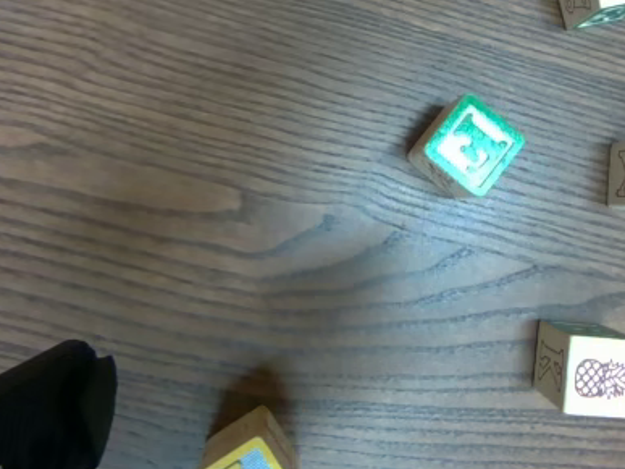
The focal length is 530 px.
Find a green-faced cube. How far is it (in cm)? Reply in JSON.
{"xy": [467, 147], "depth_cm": 20.1}
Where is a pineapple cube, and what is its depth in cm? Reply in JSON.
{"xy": [588, 356], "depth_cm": 20.3}
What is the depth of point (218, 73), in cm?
22.3
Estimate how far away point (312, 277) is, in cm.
22.4
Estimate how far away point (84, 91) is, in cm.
21.7
